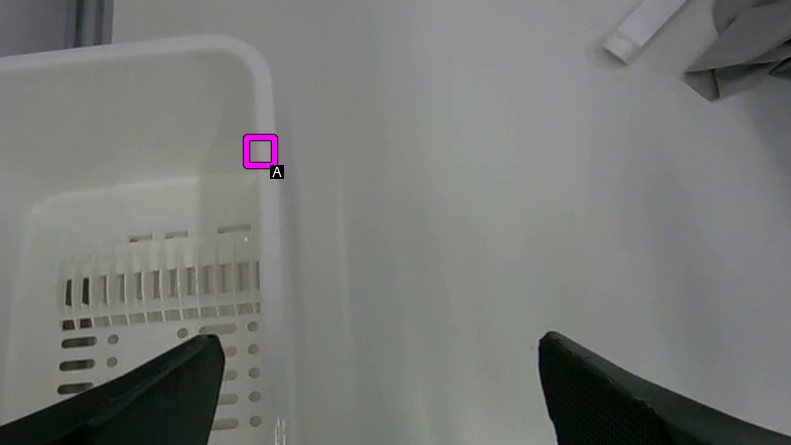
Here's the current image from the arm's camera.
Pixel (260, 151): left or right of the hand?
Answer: left
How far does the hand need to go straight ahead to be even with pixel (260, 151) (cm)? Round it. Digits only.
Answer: 17
